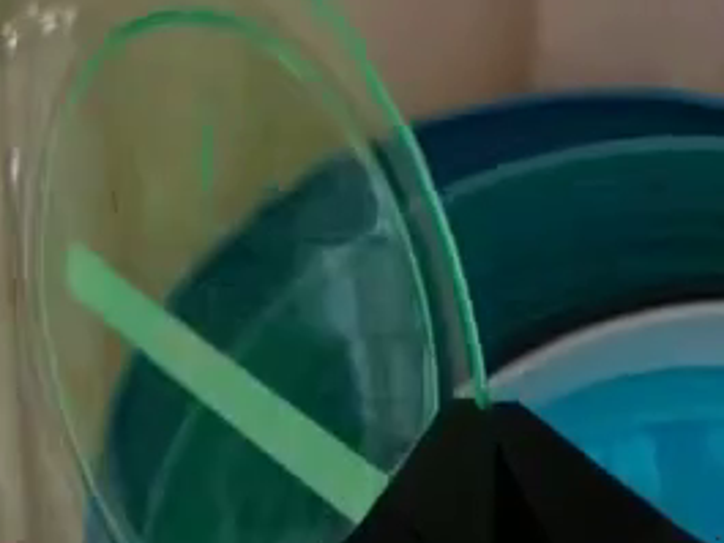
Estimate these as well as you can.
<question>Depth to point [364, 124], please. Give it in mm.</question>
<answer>Point [364, 124] lies at roughly 214 millimetres from the camera.</answer>
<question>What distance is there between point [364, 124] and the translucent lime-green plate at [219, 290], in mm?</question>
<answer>A string stretched from point [364, 124] to the translucent lime-green plate at [219, 290] would measure 53 millimetres.</answer>
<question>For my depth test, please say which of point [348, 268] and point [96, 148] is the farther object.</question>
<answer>Between point [348, 268] and point [96, 148], the more distant from the lens is point [96, 148].</answer>
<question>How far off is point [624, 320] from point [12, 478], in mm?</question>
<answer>The distance from point [12, 478] to point [624, 320] is 181 millimetres.</answer>
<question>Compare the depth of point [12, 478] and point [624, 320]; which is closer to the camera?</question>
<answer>Between point [12, 478] and point [624, 320], the one more in the foreground is point [624, 320].</answer>
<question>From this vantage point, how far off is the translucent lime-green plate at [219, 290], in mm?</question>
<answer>The translucent lime-green plate at [219, 290] sits 212 millimetres from the camera.</answer>
